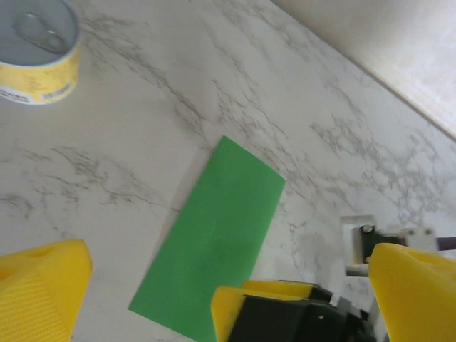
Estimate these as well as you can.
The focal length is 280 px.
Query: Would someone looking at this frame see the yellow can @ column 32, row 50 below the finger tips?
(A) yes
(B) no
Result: (B)
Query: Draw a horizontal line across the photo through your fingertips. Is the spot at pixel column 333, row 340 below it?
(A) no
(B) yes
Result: (B)
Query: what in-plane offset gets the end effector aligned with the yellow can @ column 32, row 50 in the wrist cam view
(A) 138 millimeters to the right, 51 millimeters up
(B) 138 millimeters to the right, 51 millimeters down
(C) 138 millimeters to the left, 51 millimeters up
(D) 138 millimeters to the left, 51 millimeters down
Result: (C)
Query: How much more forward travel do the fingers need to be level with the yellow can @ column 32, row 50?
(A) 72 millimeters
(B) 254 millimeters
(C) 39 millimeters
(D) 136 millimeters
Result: (D)
